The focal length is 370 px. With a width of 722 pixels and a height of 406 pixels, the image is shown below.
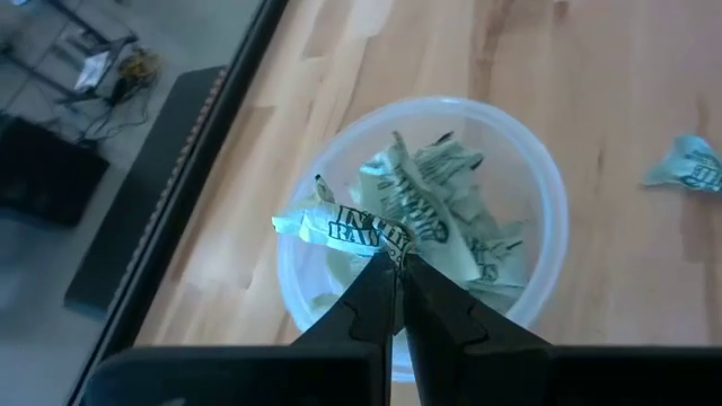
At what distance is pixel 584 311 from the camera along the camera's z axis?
16.6 cm

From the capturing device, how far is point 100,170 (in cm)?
217.7

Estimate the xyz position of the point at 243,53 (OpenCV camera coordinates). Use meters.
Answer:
(-0.122, -0.154, 0.367)

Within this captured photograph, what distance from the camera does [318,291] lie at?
14.4 centimetres

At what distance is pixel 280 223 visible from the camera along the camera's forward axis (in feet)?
0.369

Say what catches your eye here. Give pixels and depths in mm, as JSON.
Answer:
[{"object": "crumpled sachet", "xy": [352, 229], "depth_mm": 110}, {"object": "translucent bin", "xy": [420, 229], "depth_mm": 125}]

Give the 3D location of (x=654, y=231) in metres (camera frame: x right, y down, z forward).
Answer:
(0.134, 0.012, 0.167)

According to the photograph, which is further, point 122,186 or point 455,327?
point 122,186

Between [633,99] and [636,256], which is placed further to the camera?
[633,99]

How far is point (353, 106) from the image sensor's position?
28.9 cm

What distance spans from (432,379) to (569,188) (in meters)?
0.159

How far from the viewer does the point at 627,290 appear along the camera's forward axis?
0.162m

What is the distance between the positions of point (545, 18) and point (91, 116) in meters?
3.092

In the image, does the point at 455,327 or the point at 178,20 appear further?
the point at 178,20

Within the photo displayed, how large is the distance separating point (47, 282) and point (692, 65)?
2.636 metres

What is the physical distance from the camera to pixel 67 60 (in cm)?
277.4

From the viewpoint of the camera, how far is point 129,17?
9.932 ft

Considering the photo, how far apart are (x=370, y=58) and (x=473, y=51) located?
0.284 feet
